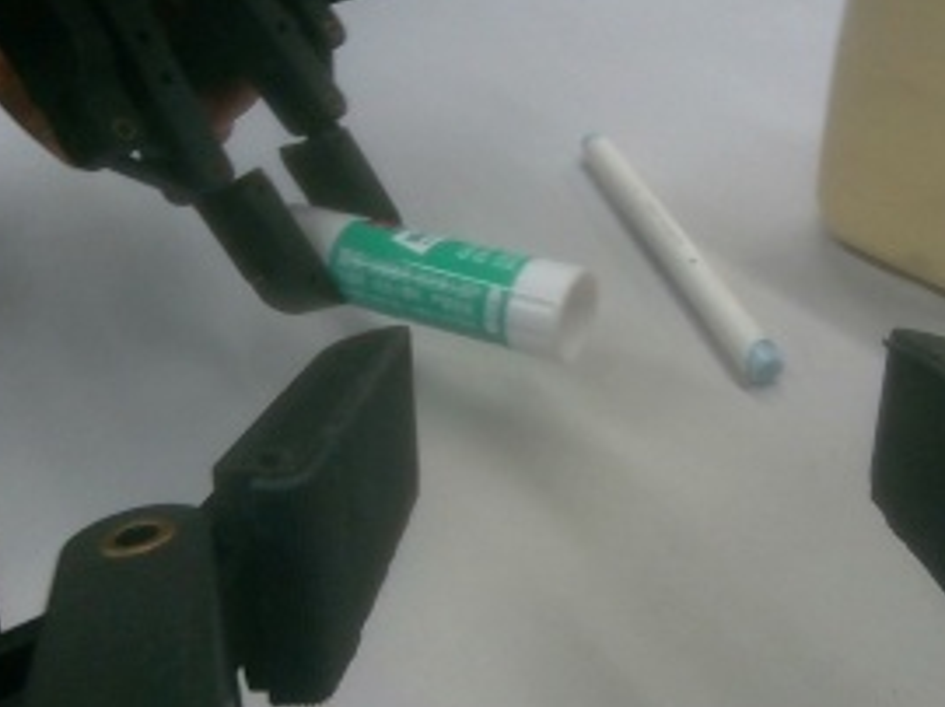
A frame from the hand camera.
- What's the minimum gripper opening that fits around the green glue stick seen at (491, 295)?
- About 2.2 cm.
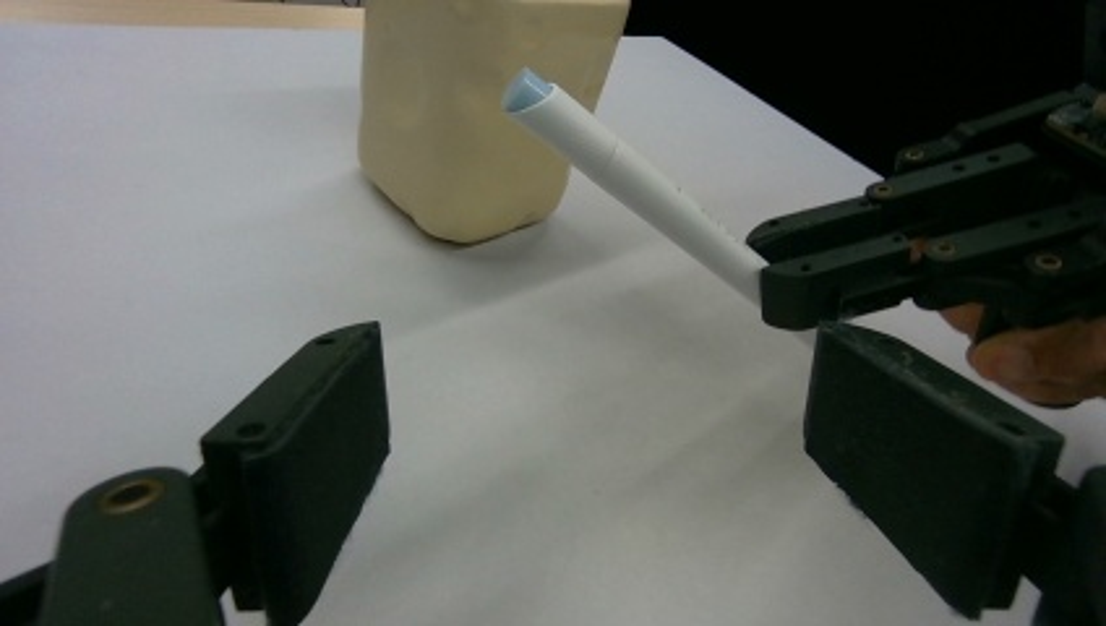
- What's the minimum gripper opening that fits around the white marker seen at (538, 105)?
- About 1.3 cm.
